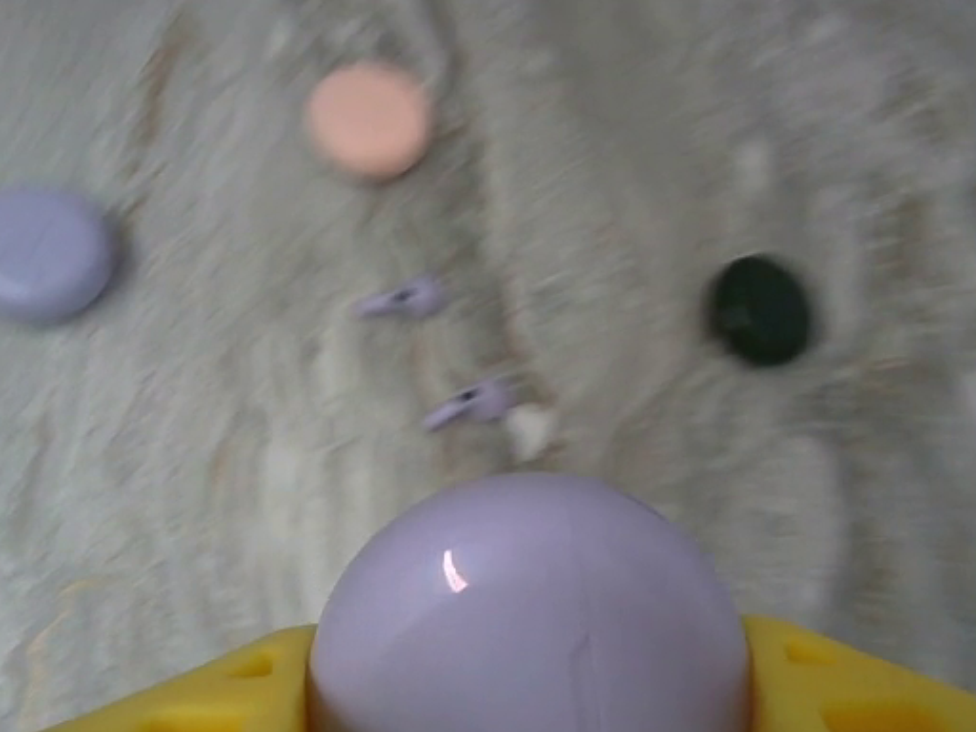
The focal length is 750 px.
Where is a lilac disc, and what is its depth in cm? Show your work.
Pixel: (31, 250)
Opposite edges: (30, 189), (30, 321)
Apparent size = 321 - 189 = 132 px
Actual size ~ 4.6 cm
Distance = focal length * actual size / apparent size = 750 * 4.6 / 132 = 26.1 cm
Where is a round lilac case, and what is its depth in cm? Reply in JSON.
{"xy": [530, 662], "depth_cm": 7.2}
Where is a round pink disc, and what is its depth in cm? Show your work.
Pixel: (370, 109)
Opposite edges: (314, 90), (427, 146)
Apparent size = sqrt((427 - 314)**2 + (146 - 90)**2) = 126 px
Actual size ~ 4.9 cm
Distance = focal length * actual size / apparent size = 750 * 4.9 / 126 = 29.2 cm
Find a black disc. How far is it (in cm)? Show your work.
Pixel: (755, 309)
Opposite edges: (718, 277), (805, 348)
Apparent size = sqrt((805 - 718)**2 + (348 - 277)**2) = 112 px
Actual size ~ 4.6 cm
Distance = focal length * actual size / apparent size = 750 * 4.6 / 112 = 30.8 cm
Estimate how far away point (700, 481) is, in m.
0.30
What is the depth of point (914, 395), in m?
0.34
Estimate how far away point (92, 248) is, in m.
0.25
